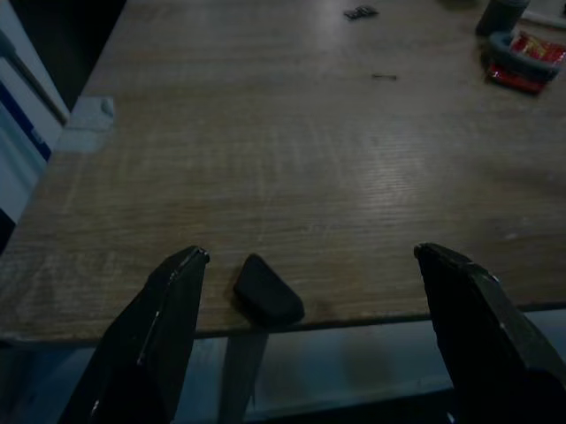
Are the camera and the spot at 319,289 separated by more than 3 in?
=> Yes.
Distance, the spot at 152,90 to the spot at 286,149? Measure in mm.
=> 117 mm.
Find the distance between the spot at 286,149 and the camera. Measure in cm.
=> 21.8 cm.
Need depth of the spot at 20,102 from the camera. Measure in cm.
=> 61.3 cm.
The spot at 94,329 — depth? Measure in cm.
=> 14.8 cm.
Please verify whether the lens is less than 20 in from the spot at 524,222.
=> Yes.
